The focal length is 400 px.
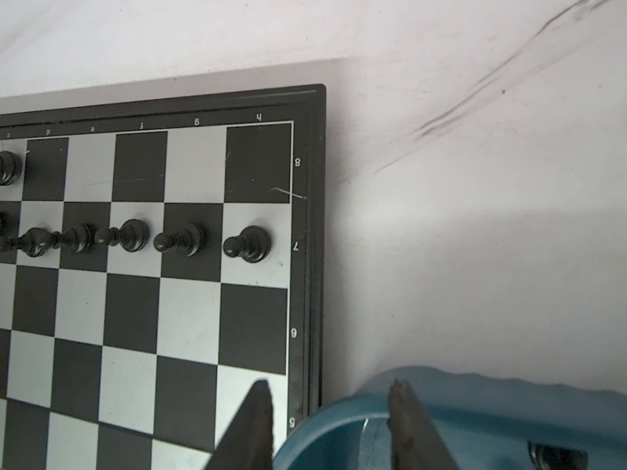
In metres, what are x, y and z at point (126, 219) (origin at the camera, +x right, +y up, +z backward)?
(-0.099, 0.010, -0.217)

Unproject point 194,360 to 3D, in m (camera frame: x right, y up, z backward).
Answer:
(-0.057, -0.055, -0.203)

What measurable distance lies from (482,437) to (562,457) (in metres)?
0.030

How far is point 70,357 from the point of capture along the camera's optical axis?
0.765 ft

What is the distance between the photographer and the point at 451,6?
170 millimetres

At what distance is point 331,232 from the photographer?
0.197m

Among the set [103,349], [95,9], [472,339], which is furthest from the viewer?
[95,9]

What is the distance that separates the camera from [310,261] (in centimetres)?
17.9

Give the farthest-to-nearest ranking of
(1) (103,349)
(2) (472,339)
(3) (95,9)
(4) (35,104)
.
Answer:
(4) (35,104) → (3) (95,9) → (1) (103,349) → (2) (472,339)

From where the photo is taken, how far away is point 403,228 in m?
0.183

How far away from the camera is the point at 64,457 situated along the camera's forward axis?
235 mm

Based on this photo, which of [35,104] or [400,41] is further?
[35,104]

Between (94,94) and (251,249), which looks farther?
(94,94)

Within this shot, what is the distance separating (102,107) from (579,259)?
24.6 cm

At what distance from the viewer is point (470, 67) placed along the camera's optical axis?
0.169 meters

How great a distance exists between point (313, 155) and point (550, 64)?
10.8 cm

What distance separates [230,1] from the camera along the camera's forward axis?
0.213 meters

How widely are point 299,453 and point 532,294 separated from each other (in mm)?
107

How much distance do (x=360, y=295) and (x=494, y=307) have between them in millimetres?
59

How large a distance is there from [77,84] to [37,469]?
21.2 centimetres

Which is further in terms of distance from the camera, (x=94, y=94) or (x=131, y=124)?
(x=94, y=94)

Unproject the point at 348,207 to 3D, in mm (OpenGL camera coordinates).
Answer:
(17, 14, -193)

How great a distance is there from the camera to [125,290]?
0.218m
